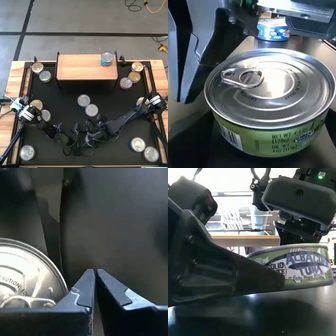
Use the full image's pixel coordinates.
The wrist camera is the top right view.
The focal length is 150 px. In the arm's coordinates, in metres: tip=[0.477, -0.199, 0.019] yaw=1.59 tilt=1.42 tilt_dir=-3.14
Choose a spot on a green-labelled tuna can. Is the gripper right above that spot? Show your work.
Green-labelled tuna can: at (268, 93)
Going straight down, the gripper lands at: (269, 111)
Gap right in the picture ≈ -0.004 m
Gap up in the picture ≈ -0.007 m (measured in the arm's xy plane; from this camera angle, the point appears above the landing spot)
Picture right, in the arm's axes = (cos(yaw), sin(yaw)) = (cos(1.59), sin(1.59)) = (-0.019, 1.000)
Picture up, in the arm's axes = (-sin(yaw), cos(yaw)) = (-1.000, -0.019)
Move = gap right · picture right + gap up · picture up = -0.004 · (-0.019, 1.000) + (-0.007) · (-1.000, -0.019) = (0.007, -0.004) m
Goal = tip + move = (0.477, -0.199) + (0.007, -0.004) = (0.484, -0.203) m
Length of the move = √(0.007² + (-0.004)²) = 0.008 m
Lined up (within 0.02 m)? 0.008 < 0.02, so yes
